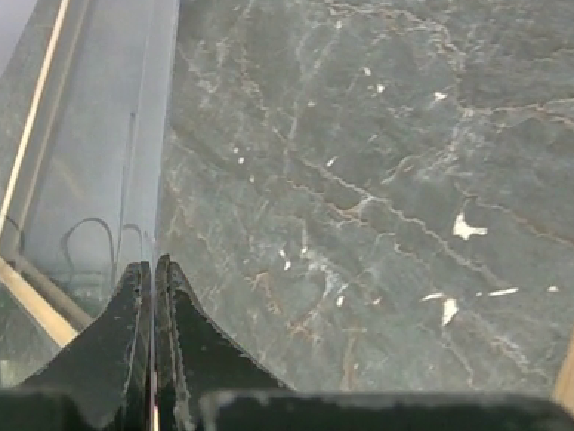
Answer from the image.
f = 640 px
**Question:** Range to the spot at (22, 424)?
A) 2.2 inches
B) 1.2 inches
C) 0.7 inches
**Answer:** B) 1.2 inches

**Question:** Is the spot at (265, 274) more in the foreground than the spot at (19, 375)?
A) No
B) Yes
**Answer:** B) Yes

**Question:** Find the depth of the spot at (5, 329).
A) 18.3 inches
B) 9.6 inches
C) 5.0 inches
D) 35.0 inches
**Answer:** A) 18.3 inches

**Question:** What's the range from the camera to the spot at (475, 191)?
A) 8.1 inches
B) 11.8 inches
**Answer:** A) 8.1 inches

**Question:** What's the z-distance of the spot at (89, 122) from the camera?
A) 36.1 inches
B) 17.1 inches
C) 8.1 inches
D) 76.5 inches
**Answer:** B) 17.1 inches

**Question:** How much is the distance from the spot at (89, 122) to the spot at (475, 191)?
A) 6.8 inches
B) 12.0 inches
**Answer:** B) 12.0 inches

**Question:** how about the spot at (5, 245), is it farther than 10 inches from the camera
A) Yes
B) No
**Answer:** A) Yes

